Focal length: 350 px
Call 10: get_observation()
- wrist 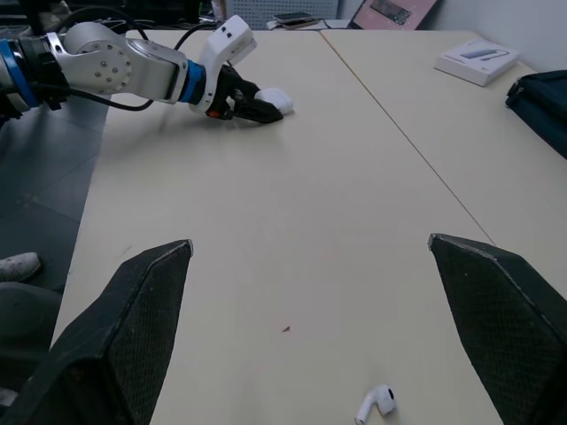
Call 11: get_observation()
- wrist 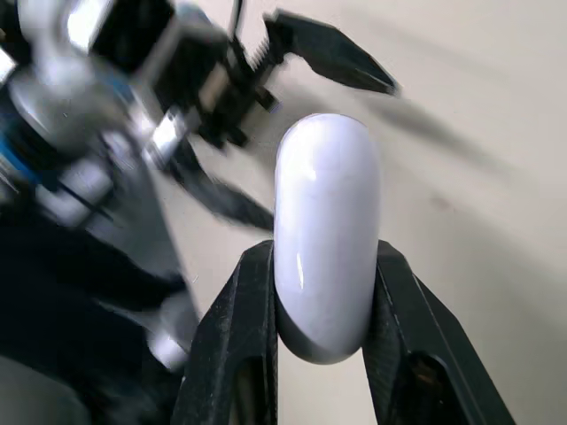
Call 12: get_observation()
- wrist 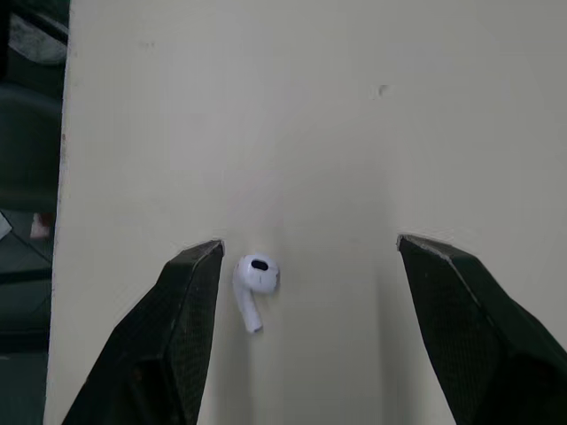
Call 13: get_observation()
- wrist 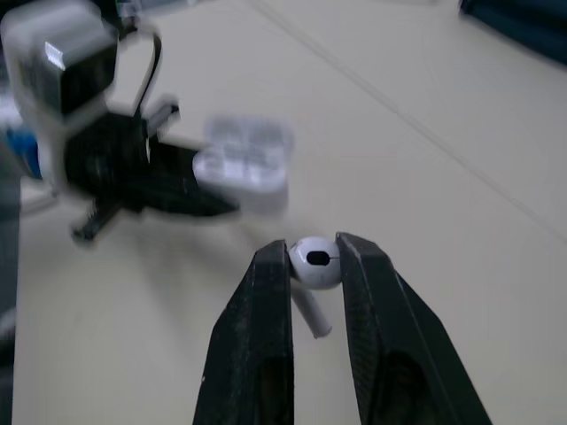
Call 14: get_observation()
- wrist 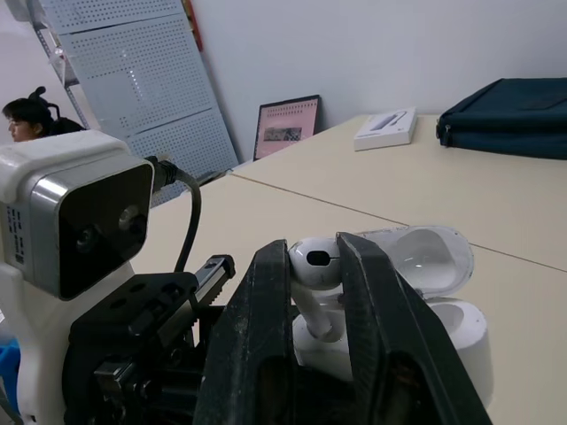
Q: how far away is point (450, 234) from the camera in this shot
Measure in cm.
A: 9.7
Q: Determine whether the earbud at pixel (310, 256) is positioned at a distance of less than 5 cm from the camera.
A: no
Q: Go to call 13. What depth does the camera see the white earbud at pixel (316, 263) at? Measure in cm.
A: 9.4
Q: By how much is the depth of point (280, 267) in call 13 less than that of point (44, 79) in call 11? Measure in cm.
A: 12.1
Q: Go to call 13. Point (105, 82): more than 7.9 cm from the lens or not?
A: yes
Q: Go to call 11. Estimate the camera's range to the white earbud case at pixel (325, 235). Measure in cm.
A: 6.4
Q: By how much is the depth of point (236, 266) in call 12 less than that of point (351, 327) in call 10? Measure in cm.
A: 13.9
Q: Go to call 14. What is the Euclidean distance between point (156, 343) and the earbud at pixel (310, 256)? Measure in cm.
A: 6.3
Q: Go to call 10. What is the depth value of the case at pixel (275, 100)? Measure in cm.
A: 48.1
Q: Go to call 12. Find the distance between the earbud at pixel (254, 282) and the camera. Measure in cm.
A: 13.3
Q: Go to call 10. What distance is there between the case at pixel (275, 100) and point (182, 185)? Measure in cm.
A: 19.1
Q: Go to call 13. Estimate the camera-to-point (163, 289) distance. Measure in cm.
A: 25.6
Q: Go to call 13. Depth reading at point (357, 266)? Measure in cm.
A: 7.8
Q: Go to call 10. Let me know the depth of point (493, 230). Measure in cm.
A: 36.7
